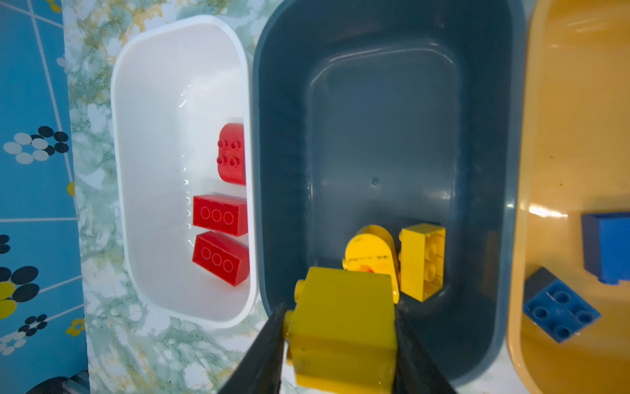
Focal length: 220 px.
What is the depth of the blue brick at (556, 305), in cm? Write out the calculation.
Actual size ≈ 3.2 cm
Opposite edges: (539, 326), (571, 289)
Size in the image = √((571 - 539)² + (326 - 289)²) = 49 px
Distance from the camera = focal length · actual size / size in the image = 220 · 3.2 / 49 = 14.4 cm
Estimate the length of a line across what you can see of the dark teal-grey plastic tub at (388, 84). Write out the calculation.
Actual size ≈ 16.3 cm
Opposite edges: (254, 185), (516, 193)
Size in the image = √((516 - 254)² + (193 - 185)²) = 262 px
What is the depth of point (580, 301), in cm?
14.5
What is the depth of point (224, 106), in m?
0.248
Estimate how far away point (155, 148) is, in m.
0.250
